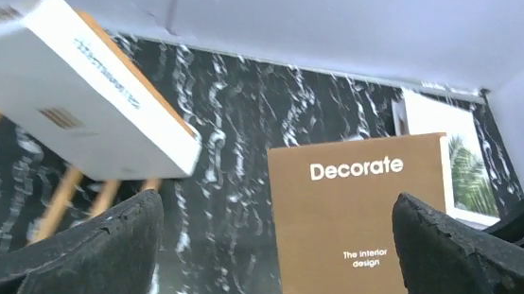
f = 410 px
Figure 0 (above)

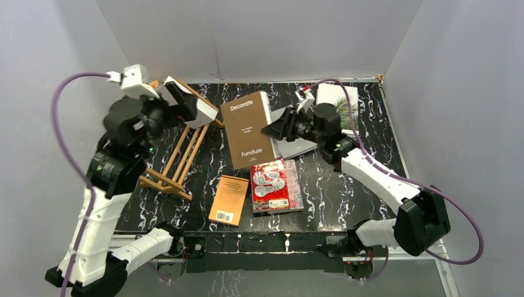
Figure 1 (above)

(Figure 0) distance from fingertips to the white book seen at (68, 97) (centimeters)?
30.3 cm
